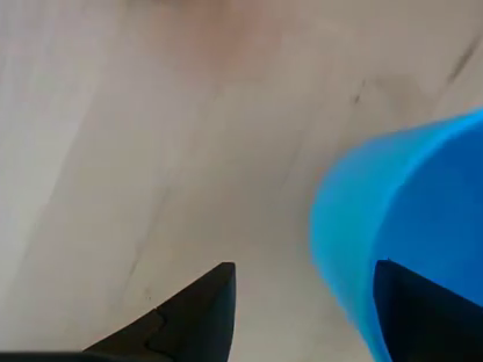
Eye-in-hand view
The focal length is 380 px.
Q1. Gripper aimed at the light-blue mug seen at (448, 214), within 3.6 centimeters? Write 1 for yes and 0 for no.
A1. 0

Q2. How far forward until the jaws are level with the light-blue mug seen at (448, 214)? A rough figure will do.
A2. Around 0.07 meters

